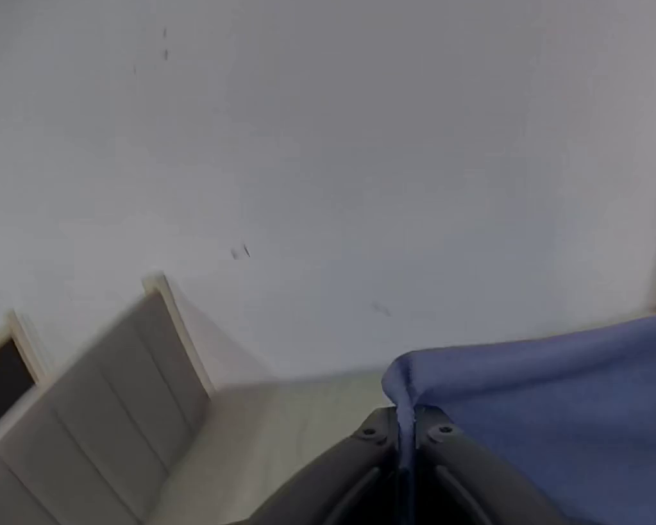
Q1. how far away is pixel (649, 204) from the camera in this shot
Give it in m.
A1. 0.731 metres

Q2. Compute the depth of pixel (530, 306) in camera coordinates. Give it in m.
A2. 0.874 metres

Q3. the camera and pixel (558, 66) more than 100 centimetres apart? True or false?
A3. false

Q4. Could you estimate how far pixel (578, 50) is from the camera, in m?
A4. 0.644 metres

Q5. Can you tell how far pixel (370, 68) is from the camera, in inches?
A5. 29.4 inches

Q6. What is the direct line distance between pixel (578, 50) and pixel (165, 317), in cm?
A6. 127.0 centimetres

